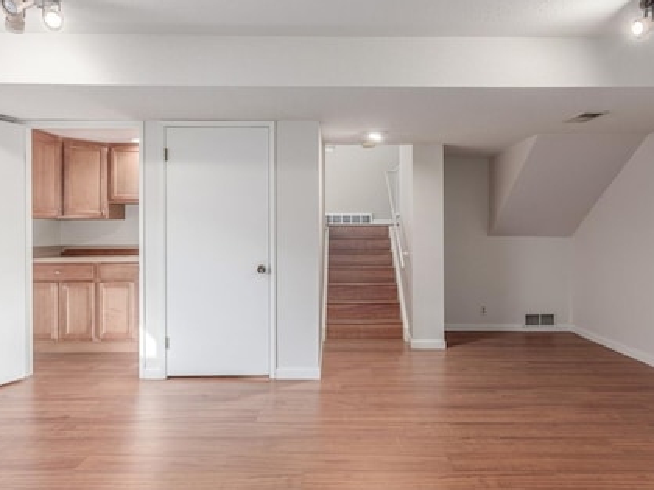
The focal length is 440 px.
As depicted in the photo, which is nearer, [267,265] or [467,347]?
[267,265]

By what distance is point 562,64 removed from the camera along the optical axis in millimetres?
2501

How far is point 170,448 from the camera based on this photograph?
2.48 metres

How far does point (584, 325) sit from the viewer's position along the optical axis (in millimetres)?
5005

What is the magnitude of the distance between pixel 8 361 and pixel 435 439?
3.25 meters

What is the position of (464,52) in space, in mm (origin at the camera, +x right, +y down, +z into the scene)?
(814, -1138, 2497)

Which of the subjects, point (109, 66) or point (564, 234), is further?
point (564, 234)

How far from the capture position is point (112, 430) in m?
2.71

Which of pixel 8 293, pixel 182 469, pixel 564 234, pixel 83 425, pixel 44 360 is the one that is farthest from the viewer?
pixel 564 234

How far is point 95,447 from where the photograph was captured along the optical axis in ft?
8.22

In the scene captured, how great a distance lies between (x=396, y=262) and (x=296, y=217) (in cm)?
242

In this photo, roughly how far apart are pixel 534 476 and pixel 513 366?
1.87m

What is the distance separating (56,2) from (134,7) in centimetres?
34

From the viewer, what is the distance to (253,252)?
356 cm

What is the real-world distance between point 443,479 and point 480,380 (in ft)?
5.14

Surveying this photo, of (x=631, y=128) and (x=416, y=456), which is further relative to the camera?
(x=631, y=128)

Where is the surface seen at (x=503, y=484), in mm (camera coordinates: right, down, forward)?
(844, 1135, 2093)

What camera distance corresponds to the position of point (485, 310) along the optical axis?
5.38 meters

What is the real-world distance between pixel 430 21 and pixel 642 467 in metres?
2.56

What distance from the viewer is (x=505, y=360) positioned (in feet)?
13.5

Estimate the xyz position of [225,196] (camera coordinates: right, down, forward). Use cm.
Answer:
(-82, -40, 355)

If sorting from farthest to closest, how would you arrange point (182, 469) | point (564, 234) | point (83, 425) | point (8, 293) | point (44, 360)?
1. point (564, 234)
2. point (44, 360)
3. point (8, 293)
4. point (83, 425)
5. point (182, 469)

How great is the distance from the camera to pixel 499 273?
5.36 meters
